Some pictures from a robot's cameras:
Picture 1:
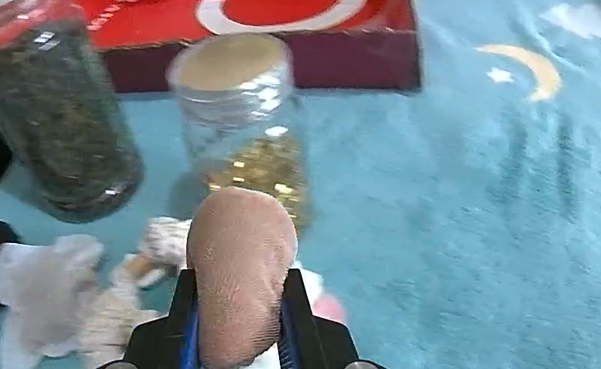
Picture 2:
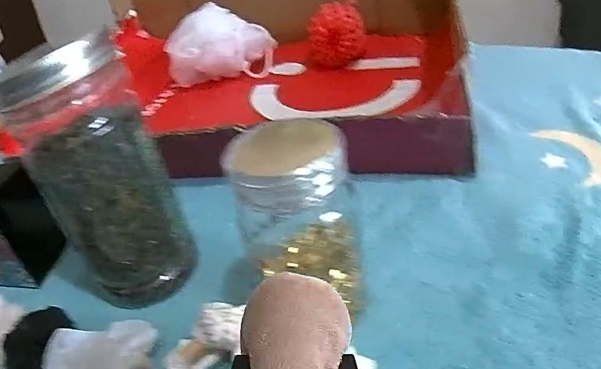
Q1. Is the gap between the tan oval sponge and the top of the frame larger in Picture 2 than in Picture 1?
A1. yes

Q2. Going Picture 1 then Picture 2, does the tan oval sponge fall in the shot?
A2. yes

